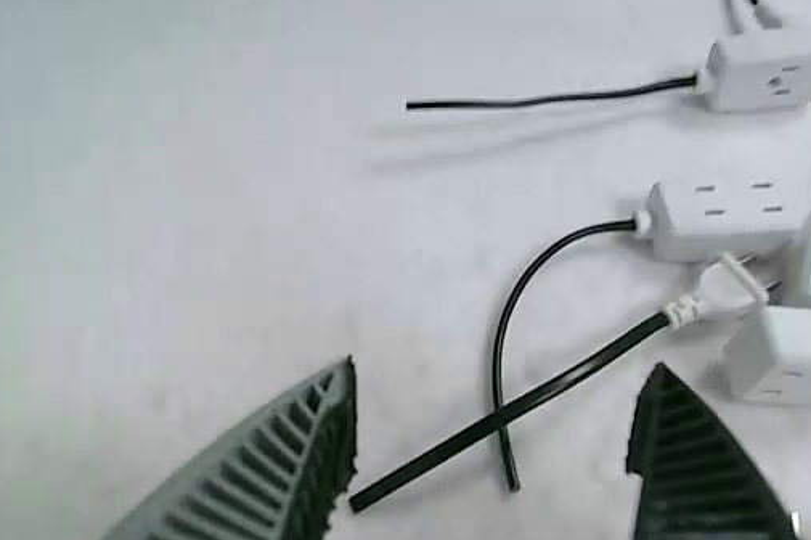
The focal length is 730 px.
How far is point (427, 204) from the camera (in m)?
0.253
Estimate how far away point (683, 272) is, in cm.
24.4
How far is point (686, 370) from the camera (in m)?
0.223
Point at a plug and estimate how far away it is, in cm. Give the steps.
Pixel: (766, 68)
Edges: (763, 31), (769, 108)
Size in pixels = sqrt((769 - 763)^2 + (108 - 31)^2) = 77 px
Physical size: about 2.9 cm
Depth = focal length * physical size / size in pixels = 730 * 2.9 / 77 = 27.5 cm
